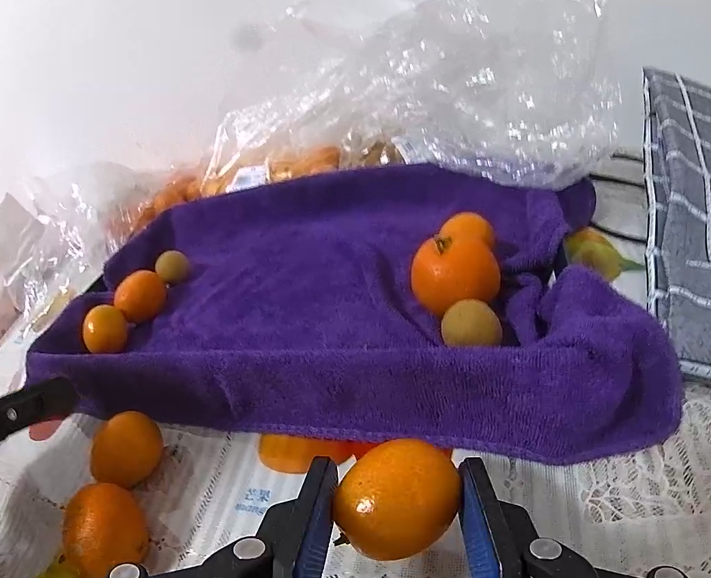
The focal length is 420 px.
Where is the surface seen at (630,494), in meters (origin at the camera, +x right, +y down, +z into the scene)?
(0.093, 0.067, 0.107)

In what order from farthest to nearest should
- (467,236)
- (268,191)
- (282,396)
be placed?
(268,191), (467,236), (282,396)

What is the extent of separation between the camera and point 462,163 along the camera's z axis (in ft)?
0.916

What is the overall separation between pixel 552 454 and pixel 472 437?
30 mm

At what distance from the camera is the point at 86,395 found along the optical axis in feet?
0.679

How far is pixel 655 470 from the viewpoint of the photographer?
0.362 feet

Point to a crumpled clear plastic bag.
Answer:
(457, 75)

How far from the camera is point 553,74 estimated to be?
0.249 metres

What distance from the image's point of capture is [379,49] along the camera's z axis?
1.241ft

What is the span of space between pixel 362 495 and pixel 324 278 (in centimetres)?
17.2

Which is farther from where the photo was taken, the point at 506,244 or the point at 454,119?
the point at 454,119

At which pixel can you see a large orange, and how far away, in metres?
[398,499], 0.094 metres

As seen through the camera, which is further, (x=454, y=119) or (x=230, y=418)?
(x=454, y=119)

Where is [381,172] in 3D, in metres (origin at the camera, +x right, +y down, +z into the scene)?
(0.018, -0.089, 0.311)

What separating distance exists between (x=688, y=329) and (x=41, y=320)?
51.6 centimetres

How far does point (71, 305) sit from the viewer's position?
267 mm

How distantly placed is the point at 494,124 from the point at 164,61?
0.442 m

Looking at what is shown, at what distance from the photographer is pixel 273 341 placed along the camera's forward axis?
0.218 meters

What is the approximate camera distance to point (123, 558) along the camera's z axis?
115mm
